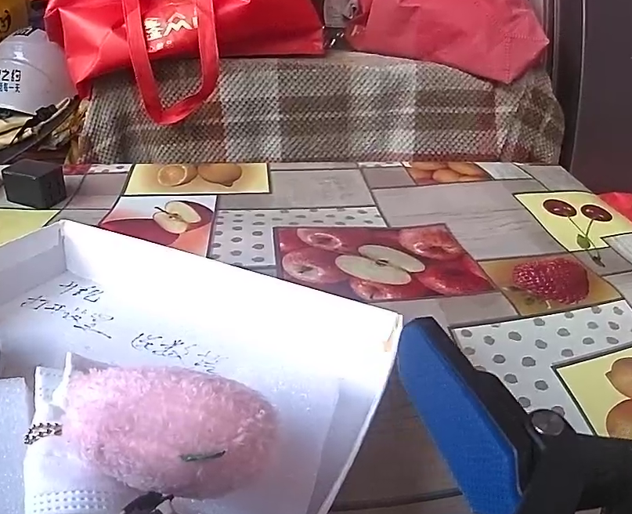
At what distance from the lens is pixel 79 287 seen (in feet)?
1.02

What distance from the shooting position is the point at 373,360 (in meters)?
0.25

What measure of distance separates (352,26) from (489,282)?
562mm

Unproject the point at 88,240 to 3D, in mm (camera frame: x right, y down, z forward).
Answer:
(-157, -9, 309)

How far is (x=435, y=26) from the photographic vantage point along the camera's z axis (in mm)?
609

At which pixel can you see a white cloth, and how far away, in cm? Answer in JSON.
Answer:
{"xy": [63, 497], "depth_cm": 13.5}

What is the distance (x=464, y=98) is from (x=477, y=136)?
0.189 feet

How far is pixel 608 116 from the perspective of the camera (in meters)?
0.68

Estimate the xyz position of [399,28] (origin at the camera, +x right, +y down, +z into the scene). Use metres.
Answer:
(0.133, -0.319, 0.638)

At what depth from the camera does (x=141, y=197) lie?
482 millimetres

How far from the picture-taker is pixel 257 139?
681 mm

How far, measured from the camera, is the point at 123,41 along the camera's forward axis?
579 mm

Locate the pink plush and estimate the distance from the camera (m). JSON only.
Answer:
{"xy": [173, 426], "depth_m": 0.133}

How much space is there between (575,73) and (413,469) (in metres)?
0.70

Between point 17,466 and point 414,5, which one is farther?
point 414,5

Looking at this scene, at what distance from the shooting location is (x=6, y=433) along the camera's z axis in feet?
0.54

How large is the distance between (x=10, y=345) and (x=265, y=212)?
269 millimetres

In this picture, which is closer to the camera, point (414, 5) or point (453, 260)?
point (453, 260)

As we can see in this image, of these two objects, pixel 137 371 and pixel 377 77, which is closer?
pixel 137 371

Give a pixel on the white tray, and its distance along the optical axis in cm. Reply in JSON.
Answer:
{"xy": [79, 246], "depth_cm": 31.4}
